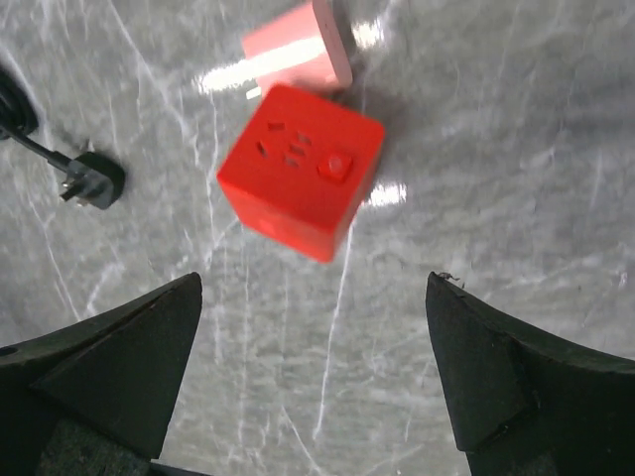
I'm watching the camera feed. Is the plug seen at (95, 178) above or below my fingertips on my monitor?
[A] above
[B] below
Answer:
[A] above
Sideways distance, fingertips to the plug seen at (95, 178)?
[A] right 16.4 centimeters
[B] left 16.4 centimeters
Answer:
[B] left 16.4 centimeters
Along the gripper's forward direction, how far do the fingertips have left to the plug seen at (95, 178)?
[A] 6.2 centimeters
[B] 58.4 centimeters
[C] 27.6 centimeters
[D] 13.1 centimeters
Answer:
[D] 13.1 centimeters
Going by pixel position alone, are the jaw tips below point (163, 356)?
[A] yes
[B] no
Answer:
[B] no
